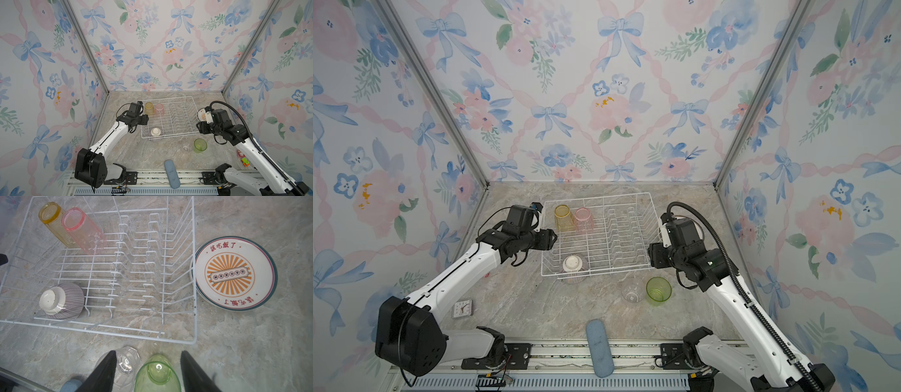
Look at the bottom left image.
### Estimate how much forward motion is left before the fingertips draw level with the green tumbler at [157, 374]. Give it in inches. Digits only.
2.2

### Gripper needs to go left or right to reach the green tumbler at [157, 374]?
right

